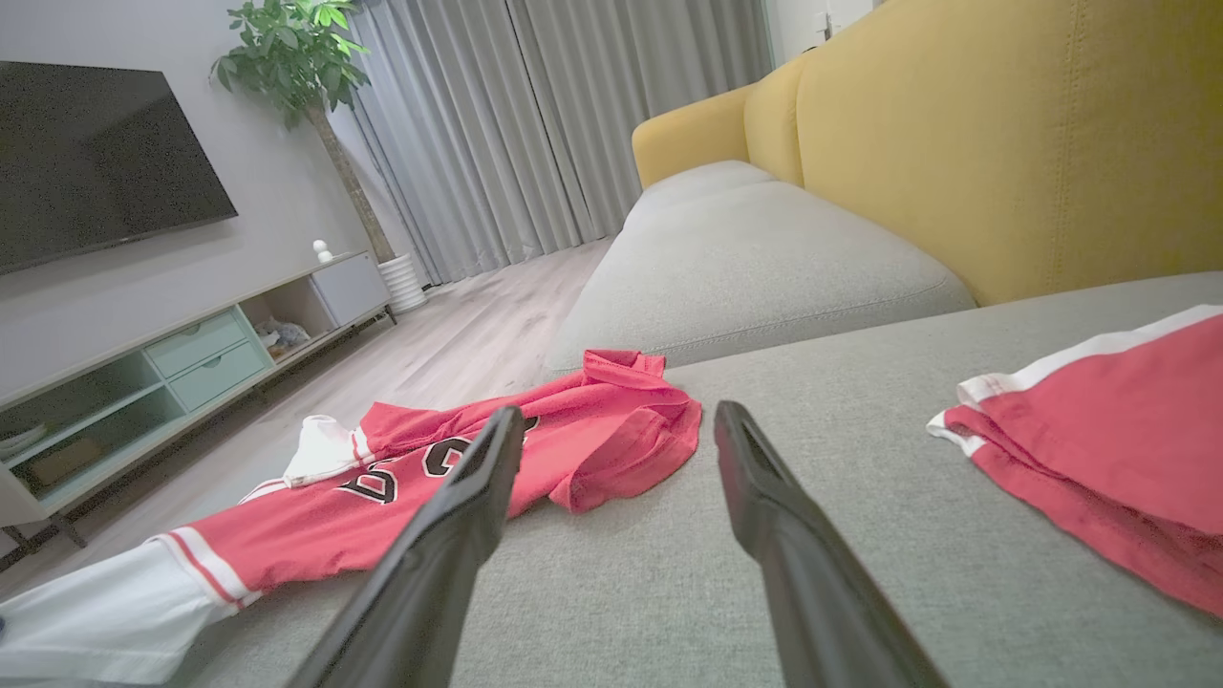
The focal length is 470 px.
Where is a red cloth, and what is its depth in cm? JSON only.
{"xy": [584, 455], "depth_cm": 28.8}
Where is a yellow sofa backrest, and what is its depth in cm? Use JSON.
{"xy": [999, 122], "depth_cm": 46.7}
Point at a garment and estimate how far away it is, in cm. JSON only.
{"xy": [1089, 431], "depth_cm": 19.9}
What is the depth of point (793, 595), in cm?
6.9
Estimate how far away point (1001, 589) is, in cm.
17.2
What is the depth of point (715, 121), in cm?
246.2
